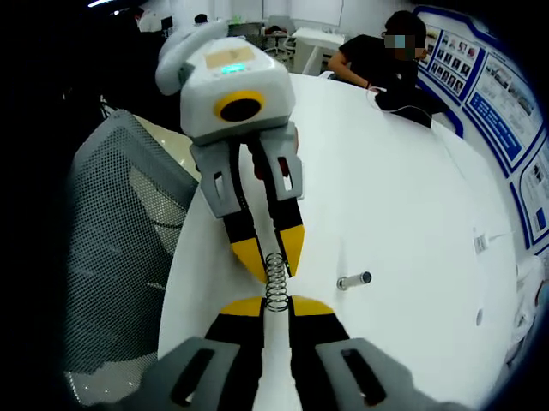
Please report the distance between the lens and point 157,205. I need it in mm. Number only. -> 206
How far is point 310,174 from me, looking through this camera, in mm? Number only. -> 264
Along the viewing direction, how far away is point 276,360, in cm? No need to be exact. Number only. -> 15
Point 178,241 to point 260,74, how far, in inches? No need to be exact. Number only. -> 8
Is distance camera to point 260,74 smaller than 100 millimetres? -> Yes
